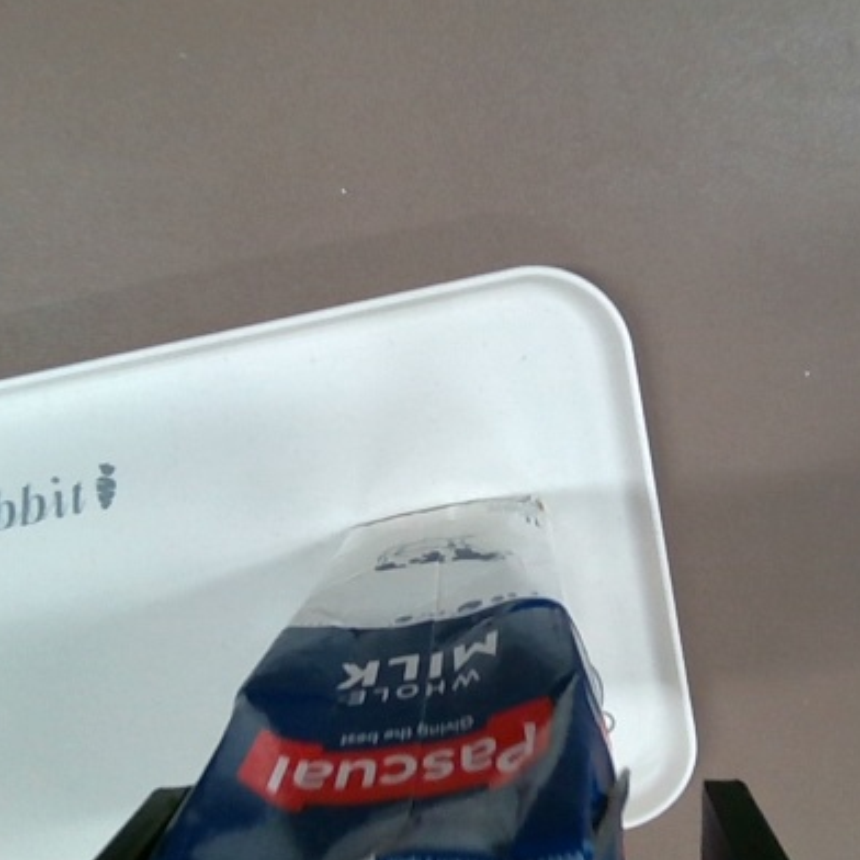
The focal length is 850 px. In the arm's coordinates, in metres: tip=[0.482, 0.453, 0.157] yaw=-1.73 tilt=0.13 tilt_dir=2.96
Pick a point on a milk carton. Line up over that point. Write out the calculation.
Milk carton: pixel (404, 815)
Going straight down, the gripper lands at: (474, 551)
Error right in the image ≈ -0.004 m
Error up in the image ≈ 0.025 m, after correcting for the viewing angle (in raw pixels, the point is below the landing spot)
Image right, in the arm's axes = (cos(yaw), sin(yaw)) = (cos(-1.73), sin(-1.73)) = (-0.159, -0.987)
Image up, in the arm's axes = (-sin(yaw), cos(yaw)) = (0.987, -0.159)
Move = error right × image right + error up × image up = -0.004 × (-0.159, -0.987) + 0.025 × (0.987, -0.159) = (0.025, 0.000) m
Goal = tip + move = (0.482, 0.453) + (0.025, 0.000) = (0.507, 0.453) m
Length of the move = √(0.025² + 0.000²) = 0.025 m
Lined up already (within 0.02 m)? 0.025 ≥ 0.02, so no
